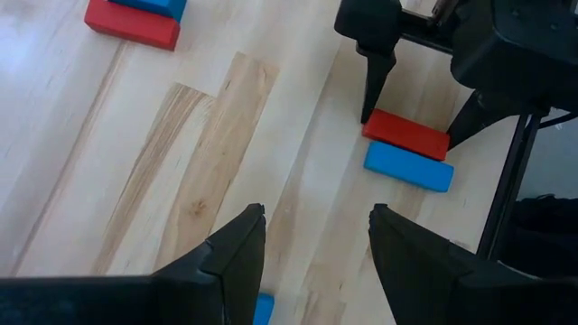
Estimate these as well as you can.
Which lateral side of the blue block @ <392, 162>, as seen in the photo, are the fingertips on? left
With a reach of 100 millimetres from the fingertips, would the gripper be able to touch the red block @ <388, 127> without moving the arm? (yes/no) no
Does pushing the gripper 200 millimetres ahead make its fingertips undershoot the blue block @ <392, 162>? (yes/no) no
